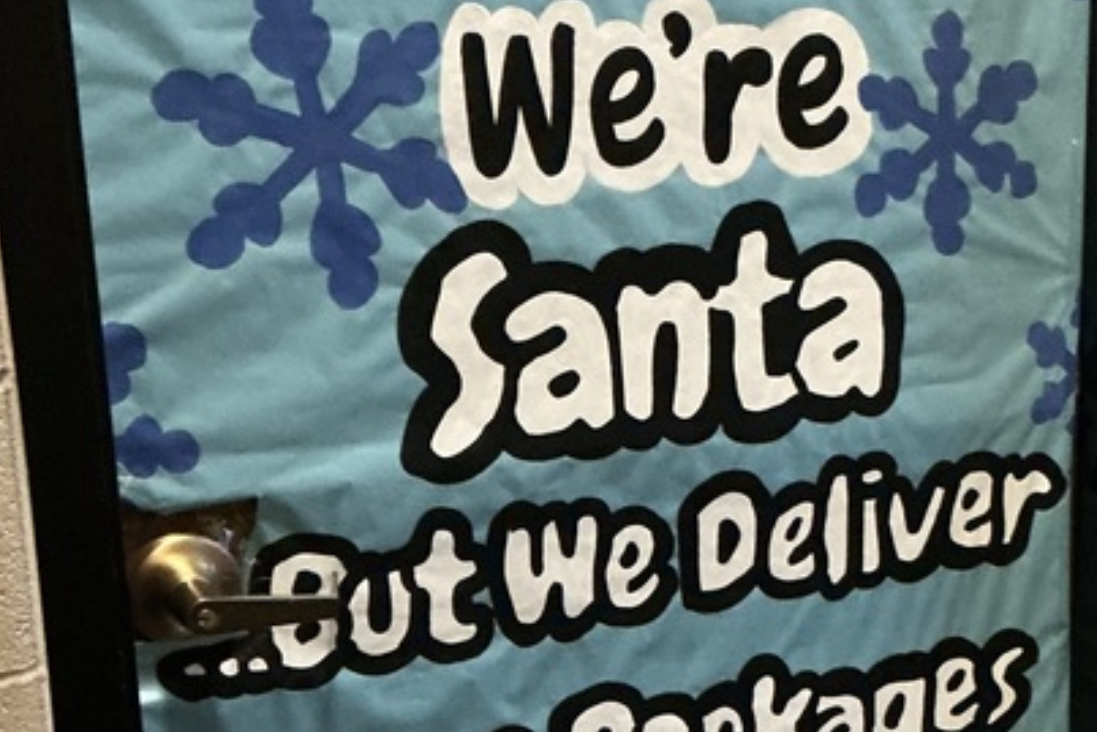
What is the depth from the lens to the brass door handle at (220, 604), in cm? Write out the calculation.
Opposite edges: (133, 603), (339, 603)
True span parallel to the image plane ≈ 15.4 cm
Span in the image = 339 - 133 = 206 px
Focal length ≈ 2260 px
Distance = focal length × true span / span in the image = 2260 × 15.4 / 206 = 169.0 cm
